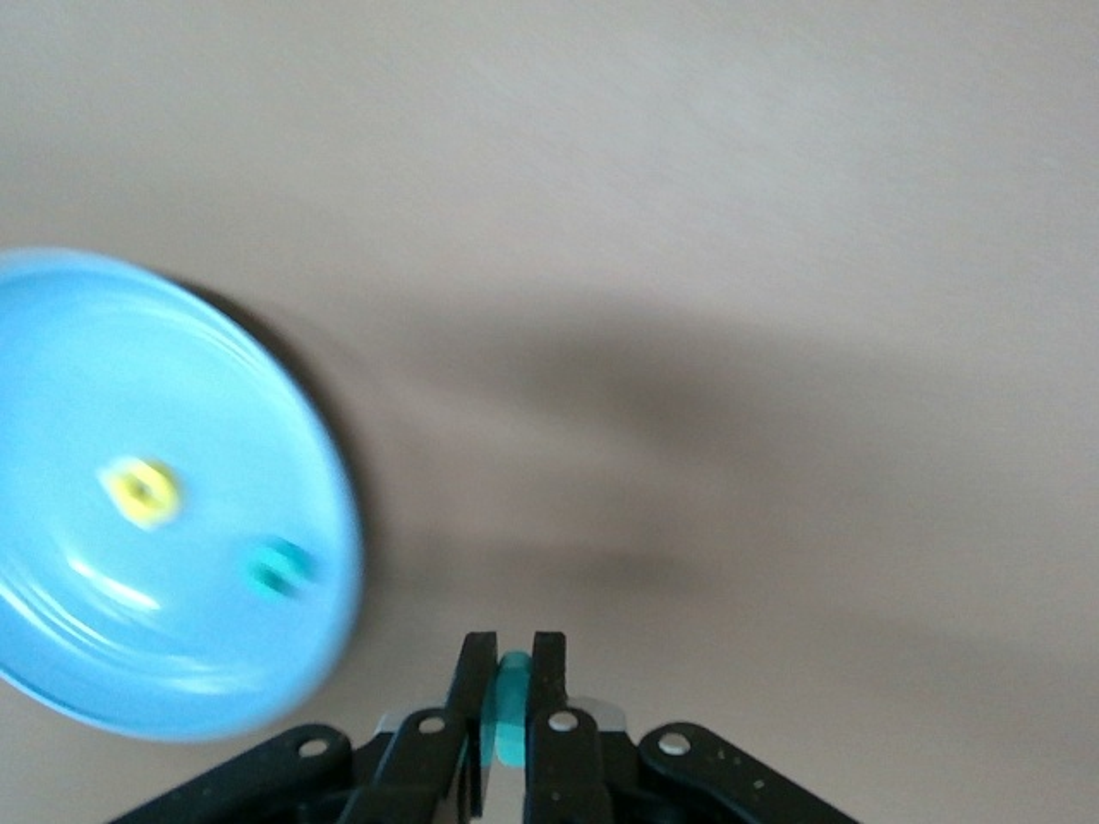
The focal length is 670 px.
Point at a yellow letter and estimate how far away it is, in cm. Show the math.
Position in the image: (143, 493)
Edge pixels: (127, 458), (163, 523)
Size in pixels = sqrt((163 - 127)^2 + (523 - 458)^2) = 74 px
Physical size ≈ 3.0 cm
Depth = focal length * physical size / size in pixels = 670 * 3.0 / 74 = 27.2 cm
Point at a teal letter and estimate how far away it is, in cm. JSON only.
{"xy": [282, 567], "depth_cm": 26.4}
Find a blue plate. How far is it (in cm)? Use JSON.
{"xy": [103, 344], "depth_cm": 25.6}
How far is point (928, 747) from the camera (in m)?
0.258
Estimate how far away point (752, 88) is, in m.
0.207
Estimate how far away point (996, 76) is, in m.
0.197
